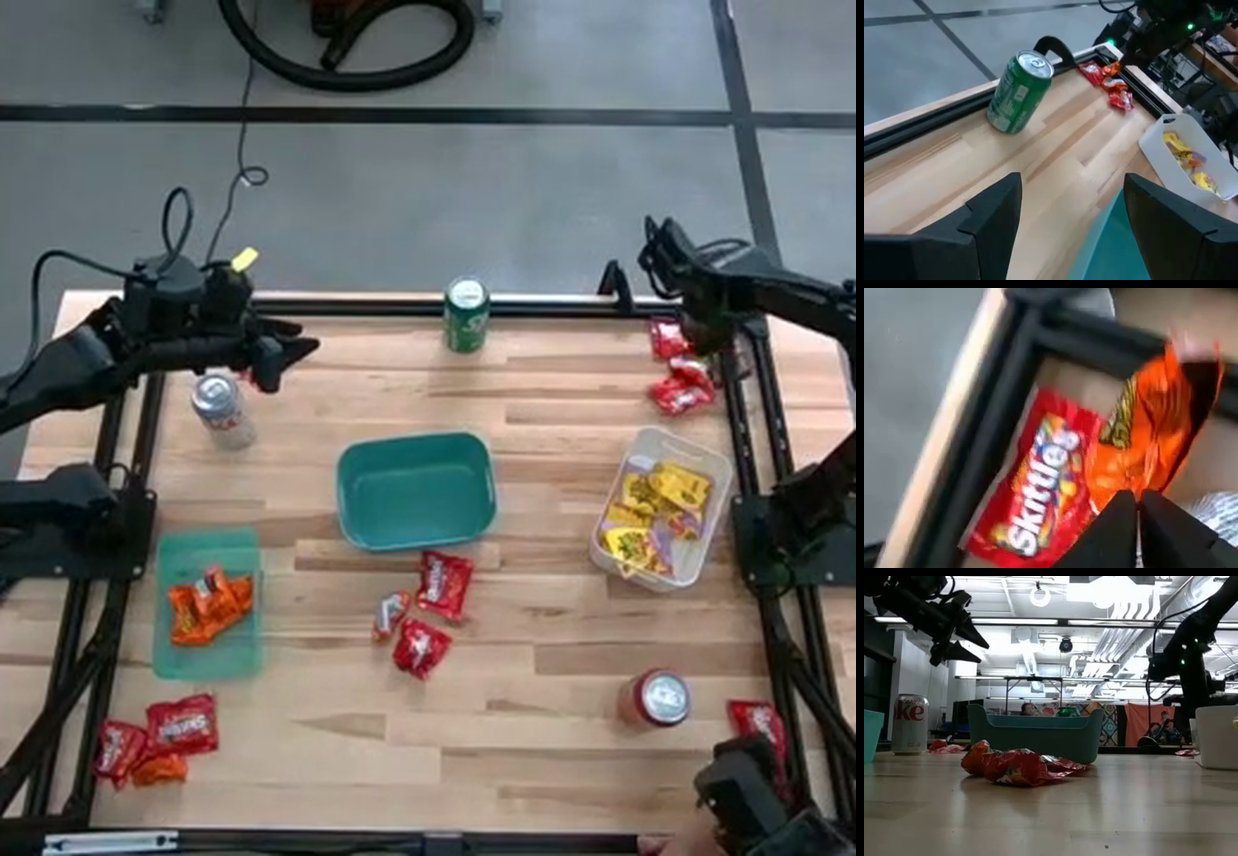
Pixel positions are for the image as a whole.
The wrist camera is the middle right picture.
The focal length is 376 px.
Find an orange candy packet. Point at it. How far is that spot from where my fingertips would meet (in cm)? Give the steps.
Where the fingertips would meet: at (1141, 504), depth ≈ 10.9 cm
Orange candy packet: at (1153, 419), depth ≈ 13.3 cm
Ahead = object depth − fingertip depth = 13.3 − 10.9 = 2.4 cm
Right of the fingertips ≈ 0.6 cm
Down from the fingertips ≈ -2.6 cm
Total distance = √(ahead² + right² + down²) = √(2.4² + 0.6² + (-2.6)²) = 3.6 cm
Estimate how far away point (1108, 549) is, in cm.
6.9
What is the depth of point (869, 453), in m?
1.193
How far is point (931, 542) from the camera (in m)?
0.168
